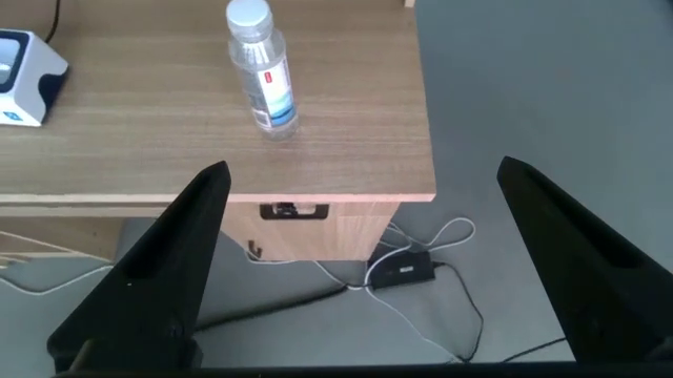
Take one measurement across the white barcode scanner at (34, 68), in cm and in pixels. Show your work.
Real size ≈ 12.8 cm
Endpoints: (34, 34), (34, 126)
Size in pixels = 126 - 34 = 92 px
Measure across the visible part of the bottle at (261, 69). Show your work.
Real size ≈ 5.0 cm
Endpoints: (239, 73), (287, 65)
Size in pixels = √((287 - 239)² + (73 - 65)²) = 49 px
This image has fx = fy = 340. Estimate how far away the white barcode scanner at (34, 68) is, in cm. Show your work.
Depth = focal length · real size / size in pixels = 340 · 12.8 / 92 = 47.3 cm
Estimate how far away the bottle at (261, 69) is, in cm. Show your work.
Depth = focal length · real size / size in pixels = 340 · 5.0 / 49 = 34.7 cm
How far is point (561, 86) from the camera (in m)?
1.440
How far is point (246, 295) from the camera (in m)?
1.147
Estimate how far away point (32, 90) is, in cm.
45.8
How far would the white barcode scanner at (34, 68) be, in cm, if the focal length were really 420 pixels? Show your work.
Depth = focal length · real size / size in pixels = 420 · 12.8 / 92 = 58.4 cm
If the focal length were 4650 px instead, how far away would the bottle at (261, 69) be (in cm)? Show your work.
Depth = focal length · real size / size in pixels = 4650 · 5.0 / 49 = 474.5 cm
